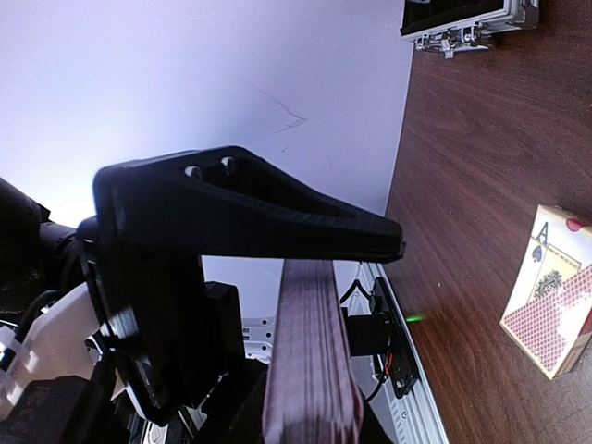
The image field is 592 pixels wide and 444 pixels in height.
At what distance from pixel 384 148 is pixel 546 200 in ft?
1.130

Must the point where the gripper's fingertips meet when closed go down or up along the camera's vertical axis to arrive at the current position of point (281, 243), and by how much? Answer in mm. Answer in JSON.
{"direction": "up", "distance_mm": 48}

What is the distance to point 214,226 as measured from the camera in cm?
8.4

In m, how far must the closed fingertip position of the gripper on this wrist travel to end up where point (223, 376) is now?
0.056

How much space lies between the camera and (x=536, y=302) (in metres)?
0.155

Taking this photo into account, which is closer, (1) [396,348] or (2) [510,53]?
(2) [510,53]

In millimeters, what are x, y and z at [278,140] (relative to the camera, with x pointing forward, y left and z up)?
(501, 36, 129)

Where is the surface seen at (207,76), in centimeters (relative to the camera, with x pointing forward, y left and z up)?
(44.1, 14.5, 22.3)

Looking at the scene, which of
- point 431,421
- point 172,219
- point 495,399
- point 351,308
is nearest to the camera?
point 172,219

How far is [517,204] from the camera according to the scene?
0.667 ft

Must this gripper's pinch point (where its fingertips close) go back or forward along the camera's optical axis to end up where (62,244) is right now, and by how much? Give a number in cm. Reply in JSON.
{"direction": "forward", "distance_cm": 3.9}

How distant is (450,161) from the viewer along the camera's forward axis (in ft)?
1.000

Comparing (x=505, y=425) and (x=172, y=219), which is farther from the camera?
(x=505, y=425)

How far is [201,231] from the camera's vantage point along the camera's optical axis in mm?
83

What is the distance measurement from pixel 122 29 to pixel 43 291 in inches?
17.97

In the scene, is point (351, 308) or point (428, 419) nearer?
point (428, 419)

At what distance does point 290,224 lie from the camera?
3.40 inches

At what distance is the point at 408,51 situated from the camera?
410mm

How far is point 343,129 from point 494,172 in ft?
0.954

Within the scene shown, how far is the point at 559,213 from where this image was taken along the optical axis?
0.145 m

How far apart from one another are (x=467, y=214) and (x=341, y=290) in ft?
1.294

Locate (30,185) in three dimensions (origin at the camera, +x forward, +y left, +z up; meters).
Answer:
(0.523, 0.611, 0.077)

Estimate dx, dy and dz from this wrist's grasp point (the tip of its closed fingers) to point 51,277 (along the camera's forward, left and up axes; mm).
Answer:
(30, 128, 25)

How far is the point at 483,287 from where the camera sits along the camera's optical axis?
0.244m

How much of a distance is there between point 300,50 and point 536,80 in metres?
0.341

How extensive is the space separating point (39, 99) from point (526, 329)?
0.763m

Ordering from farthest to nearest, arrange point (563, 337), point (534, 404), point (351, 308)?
point (351, 308) > point (534, 404) > point (563, 337)
